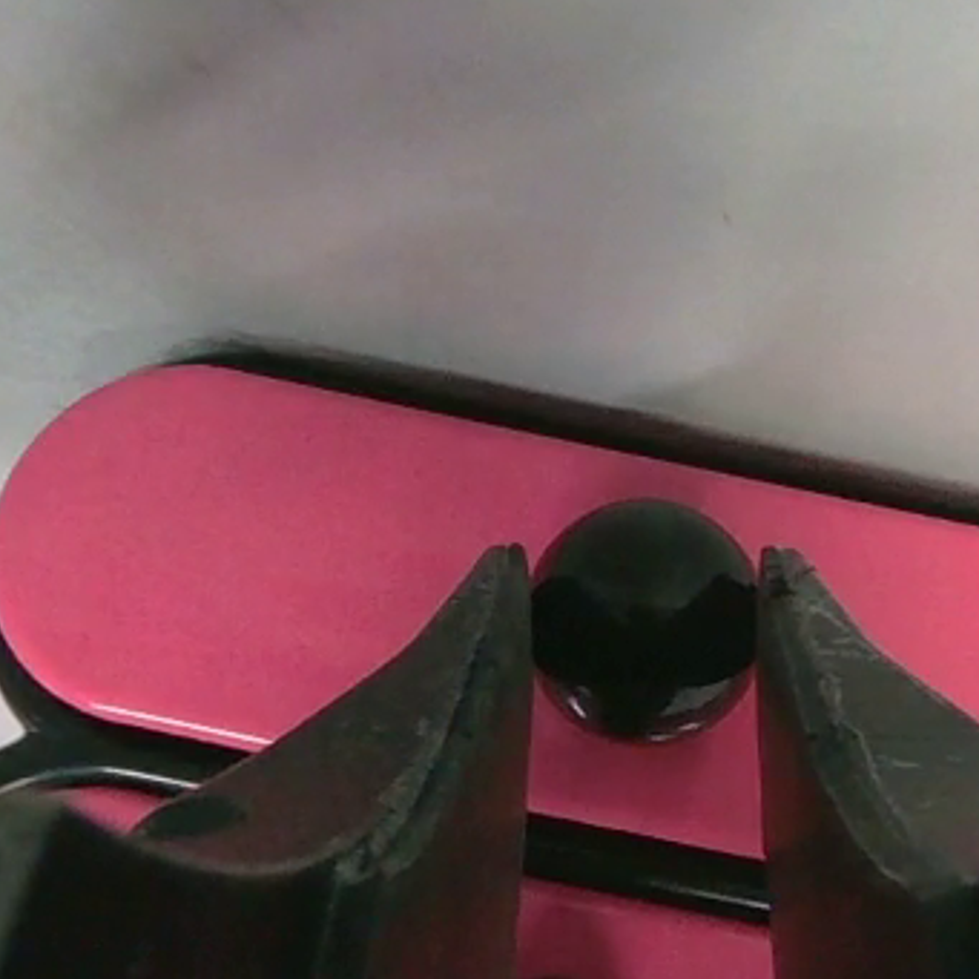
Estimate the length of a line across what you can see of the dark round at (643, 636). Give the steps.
True span ≈ 3.0 cm
Edges: (643, 500), (643, 739)
Span in pixels = 739 − 500 = 239 px
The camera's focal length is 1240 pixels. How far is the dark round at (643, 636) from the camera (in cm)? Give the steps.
Distance = focal length × true span / span in pixels = 1240 × 3.0 / 239 = 15.6 cm
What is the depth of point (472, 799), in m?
0.083
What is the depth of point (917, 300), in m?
0.133
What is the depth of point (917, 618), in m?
0.178
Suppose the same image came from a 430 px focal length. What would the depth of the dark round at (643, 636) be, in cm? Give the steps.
Distance = focal length × true span / span in pixels = 430 × 3.0 / 239 = 5.4 cm
